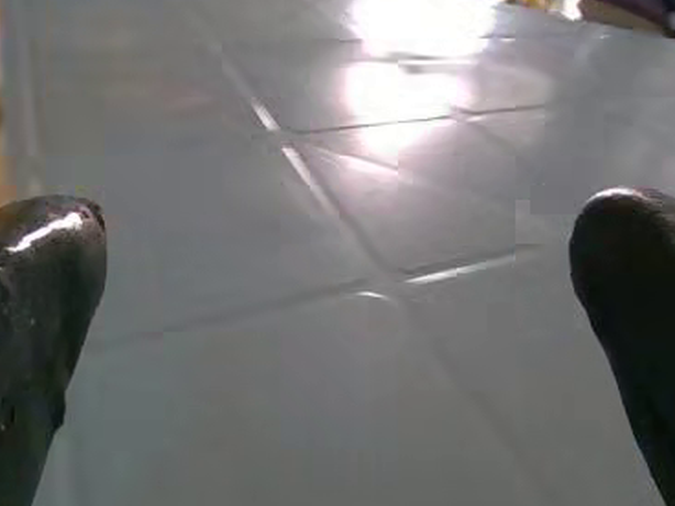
distance camera to the spot at pixel (503,96): 446 mm
less depth (the spot at pixel (165,501) vs the spot at pixel (160,358)): The spot at pixel (165,501)
farther target (the spot at pixel (235,263), the spot at pixel (208,143)): The spot at pixel (208,143)
depth at the spot at pixel (395,341): 226 mm
distance camera to the spot at pixel (30,105): 327 mm
